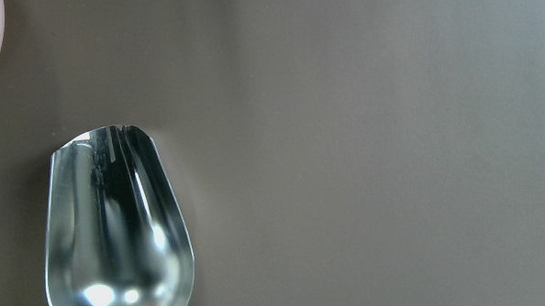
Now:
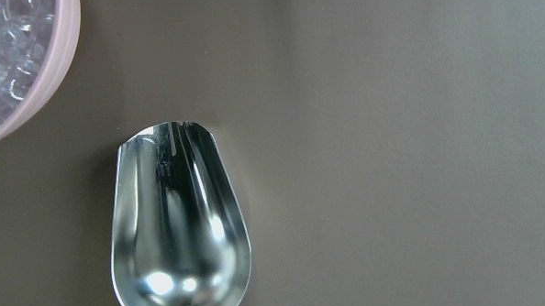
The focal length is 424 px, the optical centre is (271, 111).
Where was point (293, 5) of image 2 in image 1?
[236, 4]
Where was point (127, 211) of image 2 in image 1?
[62, 221]
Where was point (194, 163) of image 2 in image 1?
[135, 169]
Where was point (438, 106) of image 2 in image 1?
[385, 105]
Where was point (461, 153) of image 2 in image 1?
[409, 152]
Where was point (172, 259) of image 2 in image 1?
[112, 270]
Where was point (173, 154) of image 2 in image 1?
[112, 160]
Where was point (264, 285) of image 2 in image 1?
[212, 292]
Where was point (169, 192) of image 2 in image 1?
[107, 201]
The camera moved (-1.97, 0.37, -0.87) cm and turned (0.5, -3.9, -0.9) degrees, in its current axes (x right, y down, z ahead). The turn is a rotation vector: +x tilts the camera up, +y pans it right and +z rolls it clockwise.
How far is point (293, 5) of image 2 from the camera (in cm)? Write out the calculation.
Same point in image 1: (236, 4)
Lens distortion: small
Without the rotation = (236, 4) rotated by (-0.5, 3.9, 0.9) degrees = (267, 8)
Shift in x = 267 - 293 = -26 px
Pixels from centre = 267 - 271 = -4 px
Depth = (focal length * move right - pixels from centre * move ahead) / shift = (424 * (-1.97) - (-4) * (-0.87)) / (-26) = (-835.28 - 3.48) / (-26) = -838.76 / (-26) = 32.3 cm
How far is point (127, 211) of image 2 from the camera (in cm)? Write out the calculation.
Same point in image 1: (62, 221)
Lens distortion: small
Without the rotation = (62, 221) rotated by (-0.5, 3.9, 0.9) degrees = (95, 219)
Shift in x = 95 - 127 = -32 px
Pixels from centre = 95 - 271 = -176 px
Depth = (focal length * move right - pixels from centre * move ahead) / shift = (424 * (-1.97) - (-176) * (-0.87)) / (-32) = (-835.28 - 153.12) / (-32) = -988.4 / (-32) = 30.9 cm
